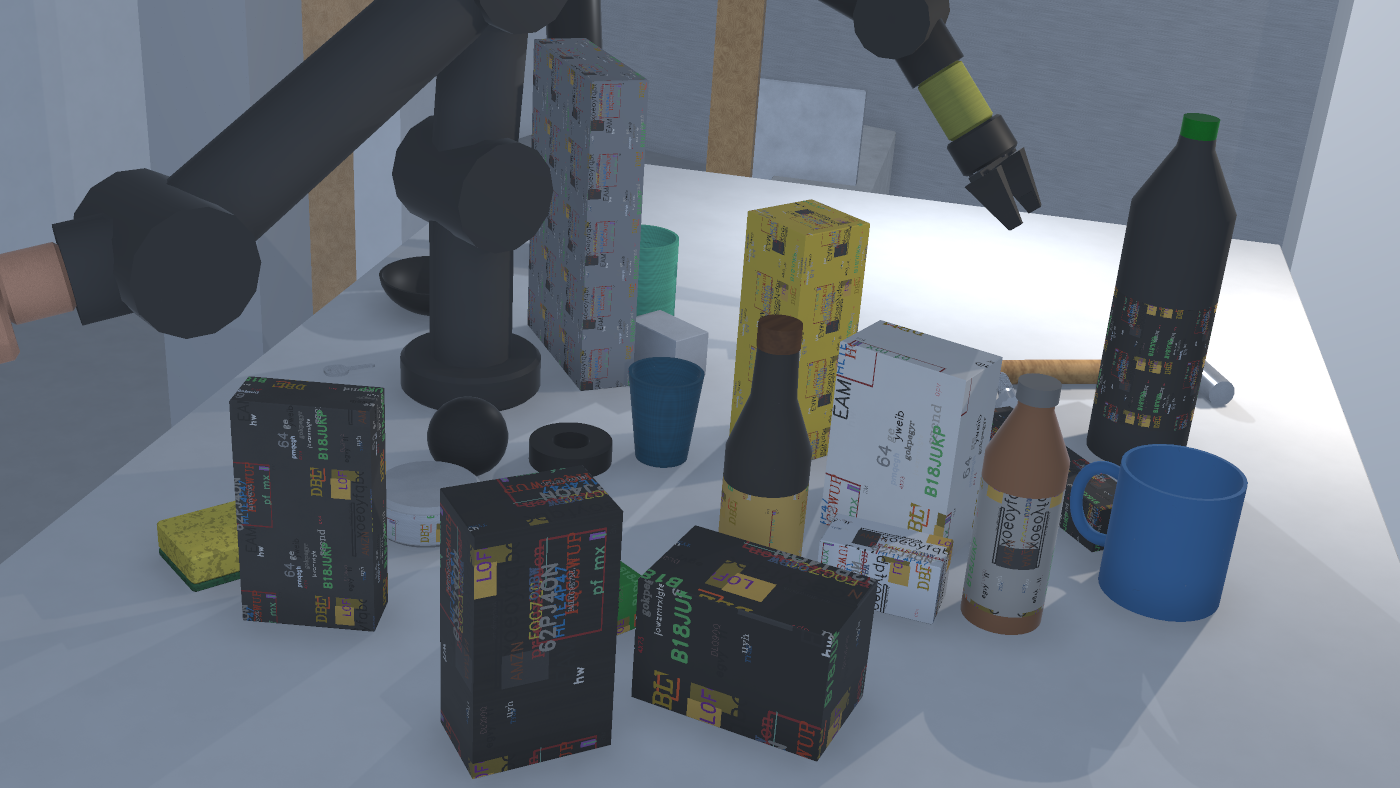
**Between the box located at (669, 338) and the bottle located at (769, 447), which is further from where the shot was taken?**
The box is further away.

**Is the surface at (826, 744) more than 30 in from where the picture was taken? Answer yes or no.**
yes

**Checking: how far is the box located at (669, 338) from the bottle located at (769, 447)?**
I get 17.8 in.

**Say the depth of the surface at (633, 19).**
Around 193.9 in.

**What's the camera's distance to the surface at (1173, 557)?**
Maybe 45.4 in.

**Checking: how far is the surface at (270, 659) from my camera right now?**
About 41.5 in from the camera.

